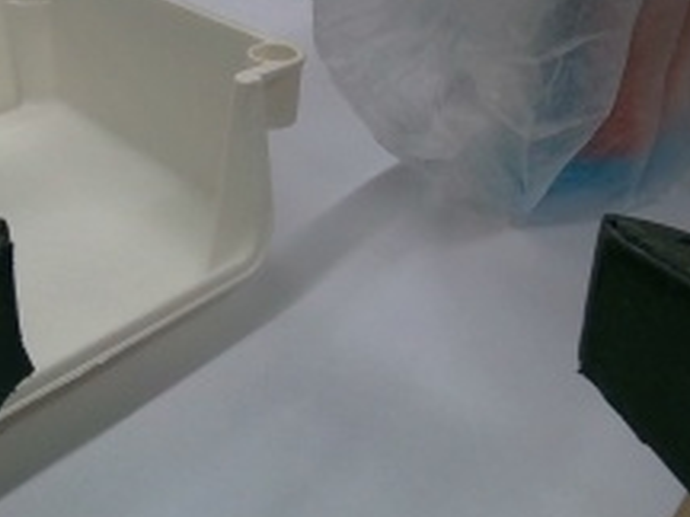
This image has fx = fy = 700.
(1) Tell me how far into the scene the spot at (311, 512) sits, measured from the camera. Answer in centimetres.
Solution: Approximately 19.3 centimetres
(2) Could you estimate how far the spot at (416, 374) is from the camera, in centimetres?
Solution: Approximately 23.7 centimetres
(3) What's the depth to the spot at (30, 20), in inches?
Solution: Approximately 12.6 inches
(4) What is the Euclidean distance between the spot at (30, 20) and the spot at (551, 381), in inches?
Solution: Approximately 11.2 inches
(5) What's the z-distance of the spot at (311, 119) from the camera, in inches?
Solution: Approximately 14.3 inches
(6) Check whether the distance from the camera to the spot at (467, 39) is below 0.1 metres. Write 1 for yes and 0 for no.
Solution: 0
